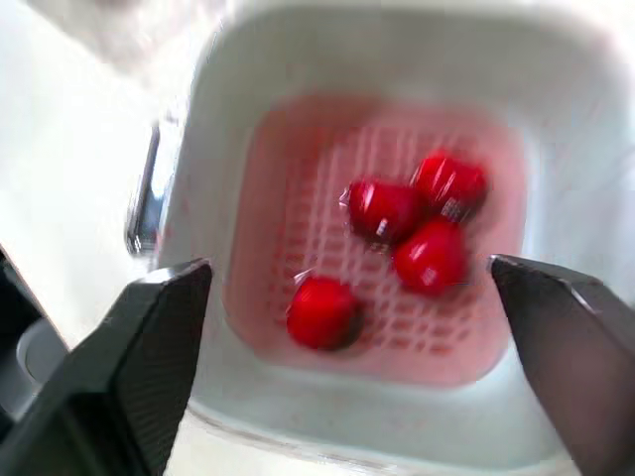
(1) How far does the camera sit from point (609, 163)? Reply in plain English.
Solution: About 120 millimetres from the camera.
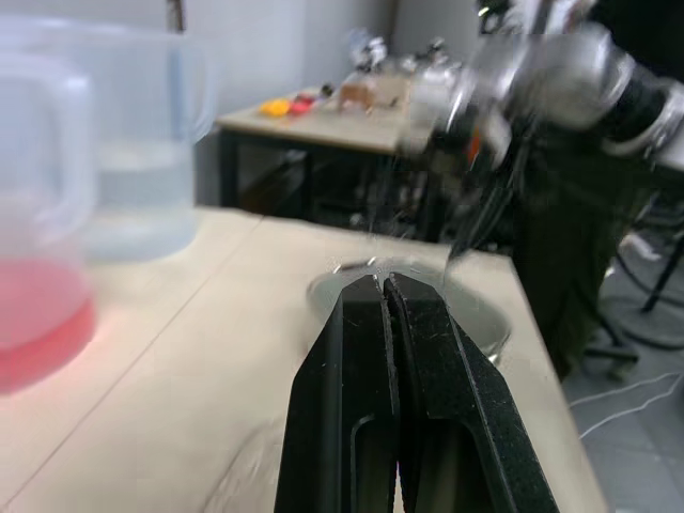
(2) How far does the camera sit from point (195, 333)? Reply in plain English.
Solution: About 421 millimetres from the camera.
